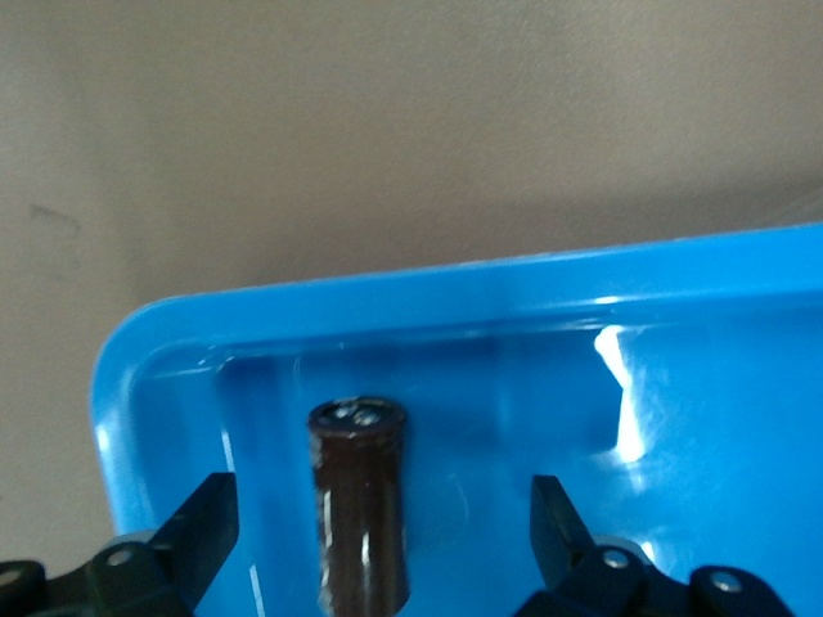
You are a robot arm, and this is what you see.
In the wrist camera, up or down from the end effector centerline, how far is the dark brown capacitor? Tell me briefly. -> Offset is 1.1 centimetres up.
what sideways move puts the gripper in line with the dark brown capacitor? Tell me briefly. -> 0.5 centimetres left to line up with the dark brown capacitor.
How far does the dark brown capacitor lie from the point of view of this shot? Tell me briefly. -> Depth: 14.0 centimetres.
